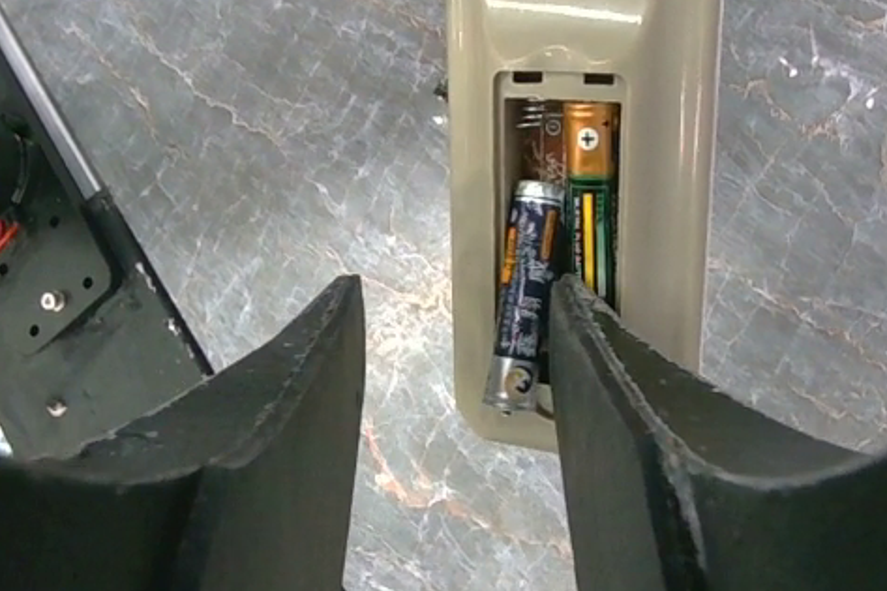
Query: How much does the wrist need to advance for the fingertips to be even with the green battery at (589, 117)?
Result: 1.8 cm
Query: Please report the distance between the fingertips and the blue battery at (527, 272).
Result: 1.3 cm
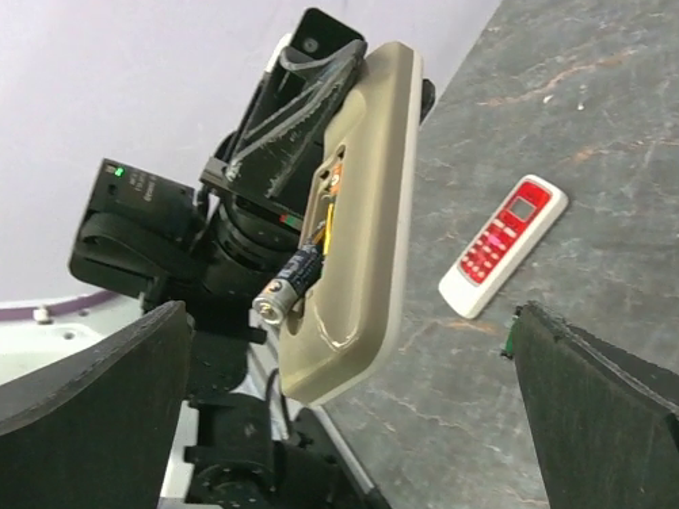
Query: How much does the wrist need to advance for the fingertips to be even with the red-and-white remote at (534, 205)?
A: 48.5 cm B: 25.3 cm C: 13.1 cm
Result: B: 25.3 cm
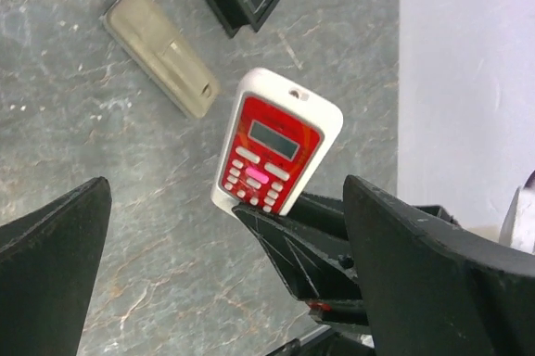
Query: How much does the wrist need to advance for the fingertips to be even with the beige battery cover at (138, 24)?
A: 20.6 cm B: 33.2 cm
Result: A: 20.6 cm
